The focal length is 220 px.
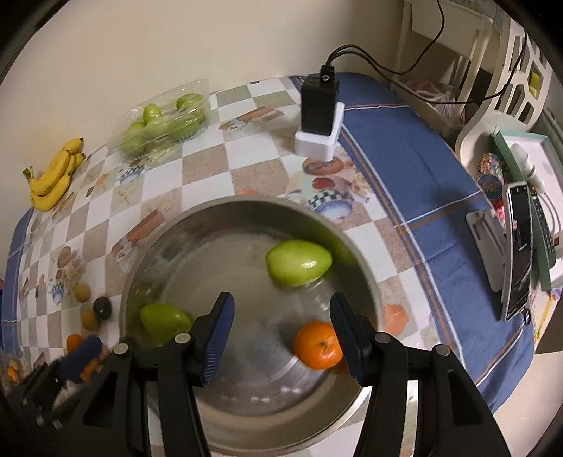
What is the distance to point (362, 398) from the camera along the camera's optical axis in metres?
0.121

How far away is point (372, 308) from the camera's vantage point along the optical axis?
152 millimetres

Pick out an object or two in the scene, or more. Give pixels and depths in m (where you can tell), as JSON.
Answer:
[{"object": "stand", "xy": [488, 249]}, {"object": "steel bowl", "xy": [197, 225], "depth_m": 0.204}]

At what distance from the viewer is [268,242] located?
21.2cm

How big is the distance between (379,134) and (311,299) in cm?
26.5

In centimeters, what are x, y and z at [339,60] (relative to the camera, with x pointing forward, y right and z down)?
(35.3, 13.6, -41.7)

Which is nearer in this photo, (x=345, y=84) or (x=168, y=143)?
(x=168, y=143)

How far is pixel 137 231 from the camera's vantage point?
0.769 ft

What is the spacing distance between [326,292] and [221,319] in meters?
0.115

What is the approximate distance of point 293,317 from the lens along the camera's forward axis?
7.24 inches

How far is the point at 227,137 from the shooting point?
0.289m

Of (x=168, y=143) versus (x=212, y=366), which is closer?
(x=212, y=366)

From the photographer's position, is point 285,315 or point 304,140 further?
point 304,140

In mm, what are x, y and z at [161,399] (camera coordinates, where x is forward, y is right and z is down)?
(45, -36, 48)

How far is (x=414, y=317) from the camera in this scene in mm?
171

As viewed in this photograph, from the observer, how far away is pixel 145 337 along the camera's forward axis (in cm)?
16.8

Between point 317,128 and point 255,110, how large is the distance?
0.154 m

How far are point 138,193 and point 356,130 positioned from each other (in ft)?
1.113
